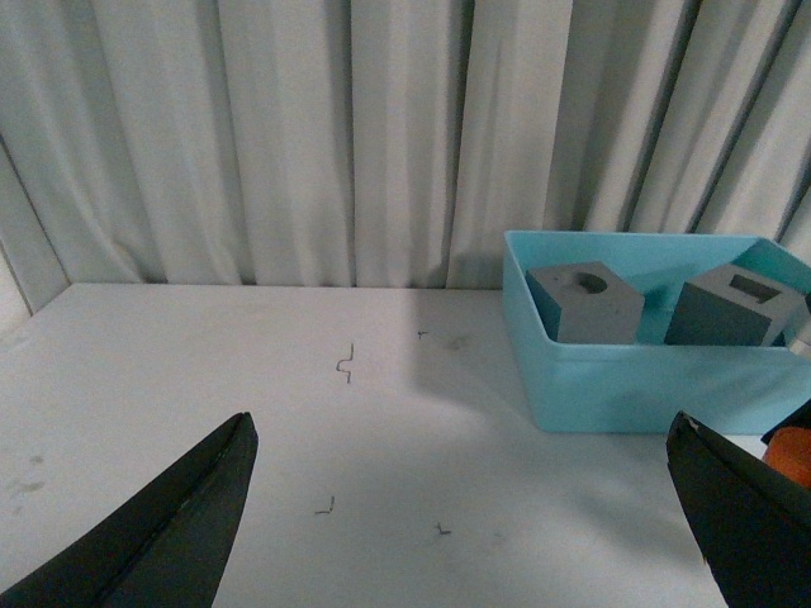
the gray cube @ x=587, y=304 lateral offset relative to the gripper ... 17 cm to the right.
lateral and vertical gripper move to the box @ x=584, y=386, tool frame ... 14 cm to the right; 20 cm down.
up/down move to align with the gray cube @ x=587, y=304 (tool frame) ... 17 cm down.
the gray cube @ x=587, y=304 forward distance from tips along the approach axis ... 35 cm.
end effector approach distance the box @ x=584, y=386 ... 26 cm.
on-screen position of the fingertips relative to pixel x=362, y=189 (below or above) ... Below.
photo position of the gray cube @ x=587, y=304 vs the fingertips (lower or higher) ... Higher.
